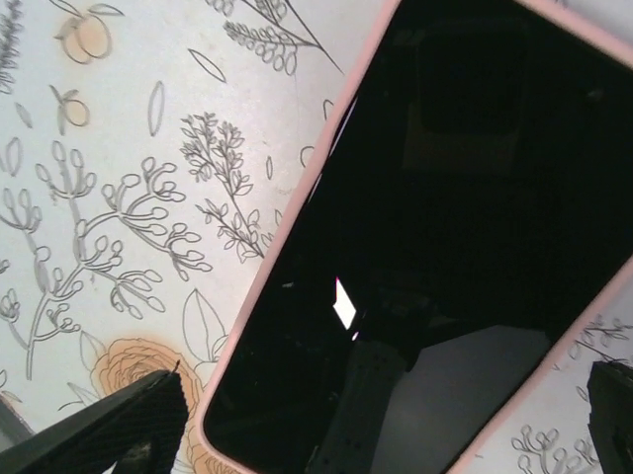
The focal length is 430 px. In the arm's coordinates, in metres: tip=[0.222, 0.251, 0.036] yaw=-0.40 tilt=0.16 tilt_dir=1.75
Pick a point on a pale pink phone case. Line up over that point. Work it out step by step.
Pale pink phone case: at (618, 48)
Going straight down, the gripper lands at: (398, 330)
Offset right in the image ≈ 0.049 m
Offset up in the image ≈ 0.072 m
Image right, in the arm's axes = (cos(yaw), sin(yaw)) = (cos(-0.40), sin(-0.40)) = (0.921, -0.389)
Image up, in the arm's axes = (-sin(yaw), cos(yaw)) = (0.389, 0.921)
Move = offset right × image right + offset up × image up = 0.049 × (0.921, -0.389) + 0.072 × (0.389, 0.921) = (0.073, 0.047) m
New position = tip + move = (0.222, 0.251) + (0.073, 0.047) = (0.295, 0.298) m
Length of the move = √(0.073² + 0.047²) = 0.087 m
Lined up to begin with (within 0.02 m)? 0.087 ≥ 0.02, so no
